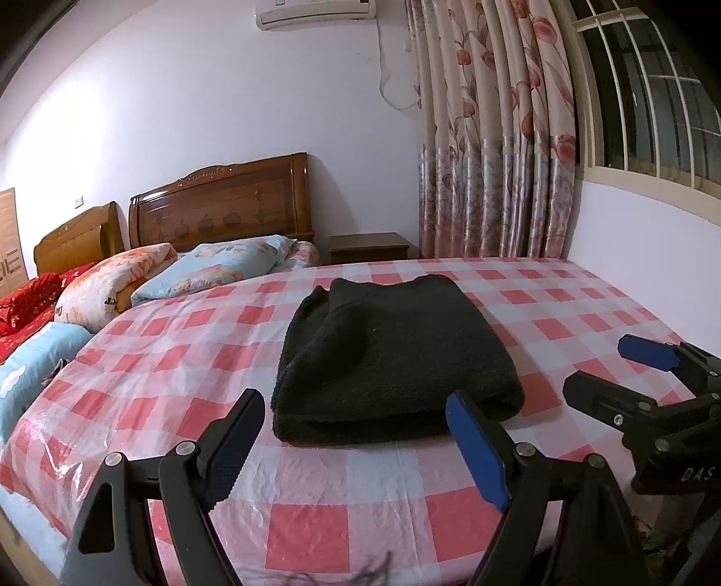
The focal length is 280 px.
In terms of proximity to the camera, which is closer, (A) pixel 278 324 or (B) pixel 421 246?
(A) pixel 278 324

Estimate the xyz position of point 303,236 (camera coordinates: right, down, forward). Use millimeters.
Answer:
(-342, -513, 1771)

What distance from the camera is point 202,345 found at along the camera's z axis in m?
0.354

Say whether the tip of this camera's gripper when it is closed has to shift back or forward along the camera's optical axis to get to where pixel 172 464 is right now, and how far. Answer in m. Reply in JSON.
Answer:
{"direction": "back", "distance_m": 0.069}

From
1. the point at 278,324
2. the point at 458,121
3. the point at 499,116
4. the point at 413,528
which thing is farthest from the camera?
the point at 458,121

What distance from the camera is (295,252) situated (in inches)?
60.98

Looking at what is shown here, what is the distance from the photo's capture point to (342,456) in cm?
20.6

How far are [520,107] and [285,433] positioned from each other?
91.5 cm

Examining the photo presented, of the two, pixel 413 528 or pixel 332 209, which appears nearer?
pixel 413 528

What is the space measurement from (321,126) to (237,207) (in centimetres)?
79.9

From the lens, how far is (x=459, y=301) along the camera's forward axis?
1.012ft

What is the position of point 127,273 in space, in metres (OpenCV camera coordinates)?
(-0.996, -0.177, 0.901)

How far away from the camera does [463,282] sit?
501 millimetres

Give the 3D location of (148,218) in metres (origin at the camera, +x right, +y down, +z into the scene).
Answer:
(-1.618, -0.744, 1.622)

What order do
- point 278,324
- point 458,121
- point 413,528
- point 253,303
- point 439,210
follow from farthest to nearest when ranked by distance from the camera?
point 439,210 → point 458,121 → point 253,303 → point 278,324 → point 413,528

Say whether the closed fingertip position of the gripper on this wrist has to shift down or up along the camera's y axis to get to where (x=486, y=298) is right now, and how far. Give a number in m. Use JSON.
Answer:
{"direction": "up", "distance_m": 0.062}

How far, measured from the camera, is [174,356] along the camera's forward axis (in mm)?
339

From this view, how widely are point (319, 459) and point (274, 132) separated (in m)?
1.990

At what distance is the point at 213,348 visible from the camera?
0.350 meters

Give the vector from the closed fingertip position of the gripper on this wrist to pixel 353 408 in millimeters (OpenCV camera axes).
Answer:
(-1, 31, 56)

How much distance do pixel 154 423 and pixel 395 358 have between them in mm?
265

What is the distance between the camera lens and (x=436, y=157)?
1307 mm

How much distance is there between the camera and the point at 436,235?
1.507 metres

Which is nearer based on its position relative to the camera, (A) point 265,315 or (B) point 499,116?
(A) point 265,315

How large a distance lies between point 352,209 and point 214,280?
123.8cm

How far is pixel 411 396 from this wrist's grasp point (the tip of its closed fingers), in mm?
72

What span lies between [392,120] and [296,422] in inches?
76.80
